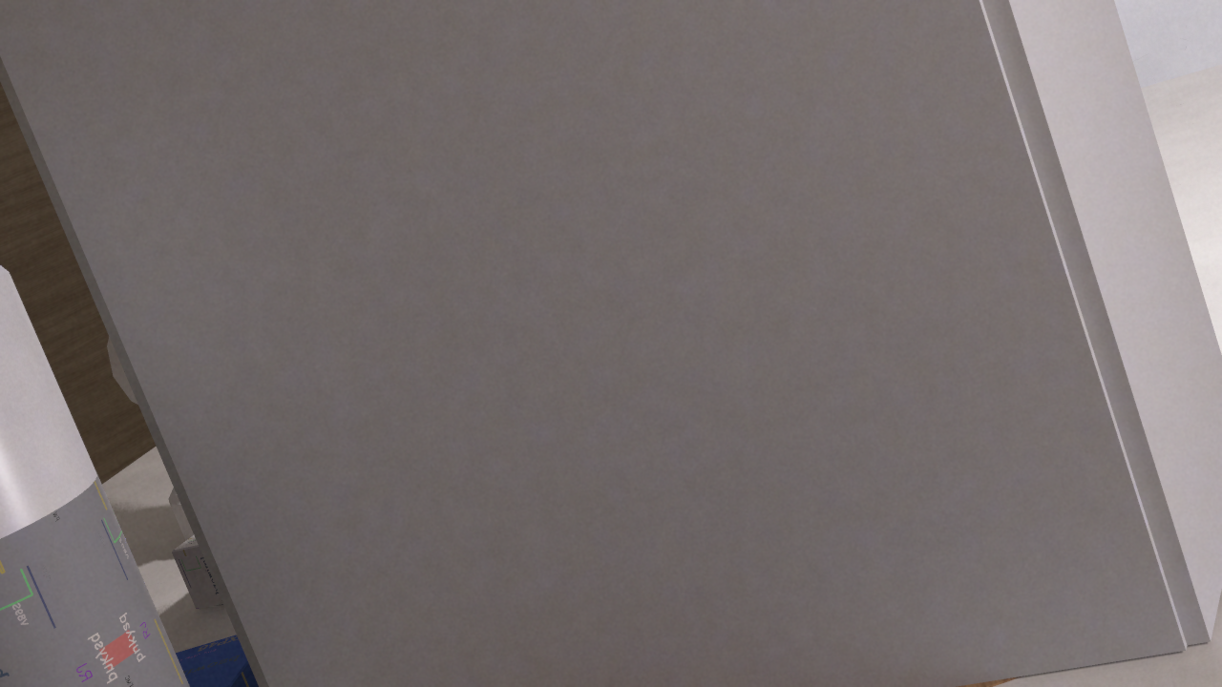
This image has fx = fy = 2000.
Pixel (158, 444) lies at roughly 0.760 metres from the camera.
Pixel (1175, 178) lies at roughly 1.247 metres from the camera.
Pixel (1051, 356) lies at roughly 0.618 metres from the camera.
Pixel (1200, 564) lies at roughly 0.646 metres from the camera.
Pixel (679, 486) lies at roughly 0.680 metres from the camera.
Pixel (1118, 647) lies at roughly 0.642 metres from the camera.
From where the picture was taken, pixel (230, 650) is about 0.896 metres away.
